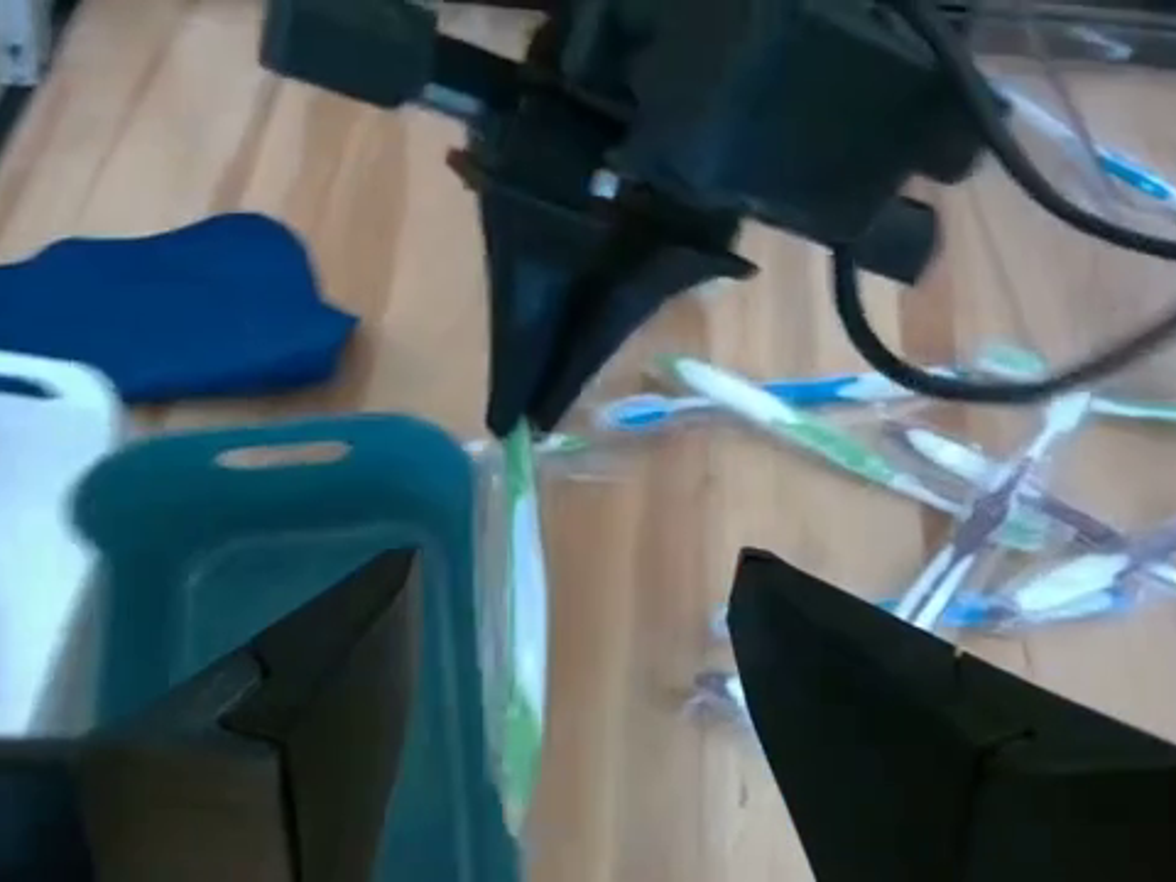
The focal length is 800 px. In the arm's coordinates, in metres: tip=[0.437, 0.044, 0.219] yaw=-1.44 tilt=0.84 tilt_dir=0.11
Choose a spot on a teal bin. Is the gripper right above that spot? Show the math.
Teal bin: at (233, 515)
Spot straight below the gripper: (542, 686)
Gap right in the picture: about -0.121 m
Gap up in the picture: about 0.095 m
Picture right, in the arm's axes = (cos(yaw), sin(yaw)) = (cos(-1.44), sin(-1.44)) = (0.130, -0.991)
Picture up, in the arm's axes = (-sin(yaw), cos(yaw)) = (0.991, 0.130)
Move = gap right * picture right + gap up * picture up = -0.121 * (0.130, -0.991) + 0.095 * (0.991, 0.130) = (0.078, 0.132) m
New position = tip + move = (0.437, 0.044) + (0.078, 0.132) = (0.515, 0.176) m
Length of the move = sqrt(0.078^2 + 0.132^2) = 0.153 m
Lined up (within 0.02 m)? 0.153 >= 0.02, so no
